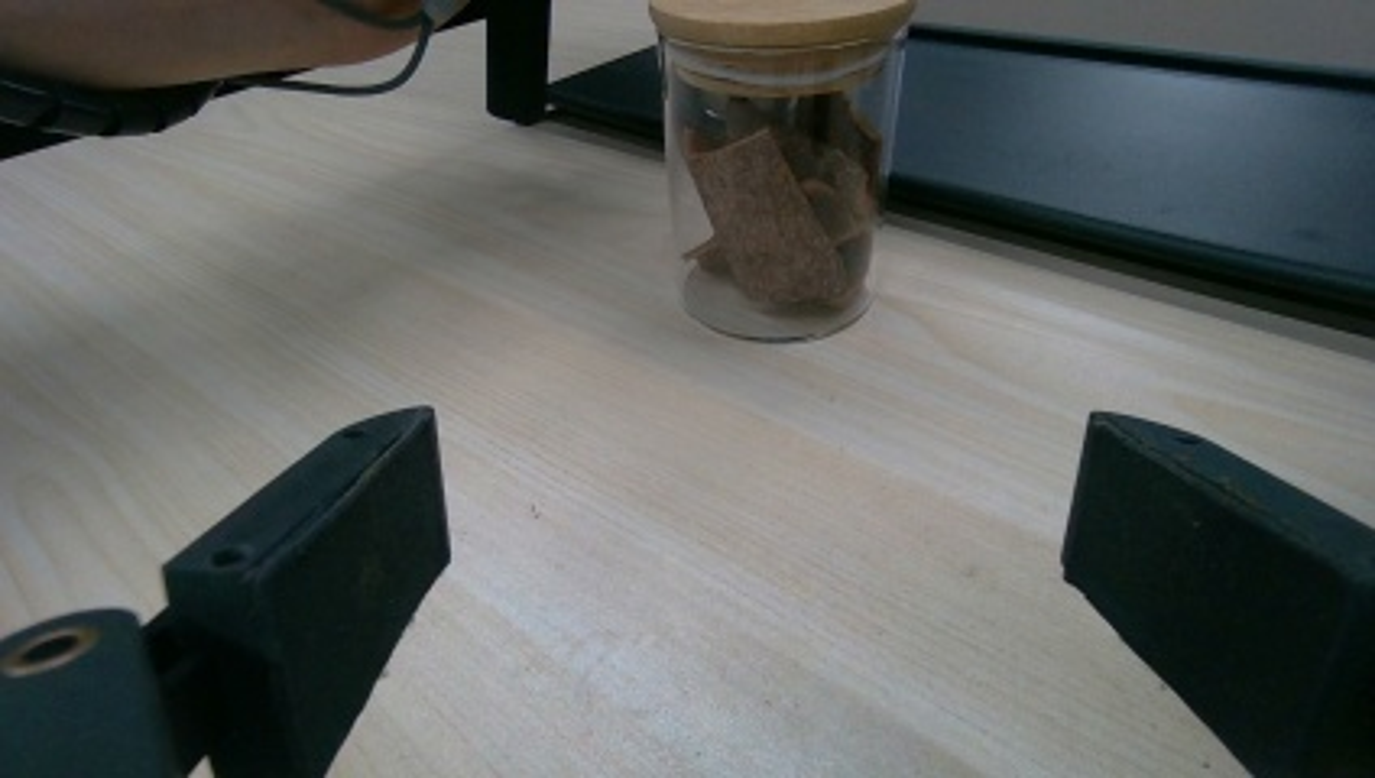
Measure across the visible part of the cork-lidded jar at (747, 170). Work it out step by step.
Real span ≈ 6.0 cm
Endpoints: (669, 170), (886, 170)
Span in the image = 886 - 669 = 217 px
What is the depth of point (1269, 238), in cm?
22.2
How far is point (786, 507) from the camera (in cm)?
16.3
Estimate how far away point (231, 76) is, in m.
0.232
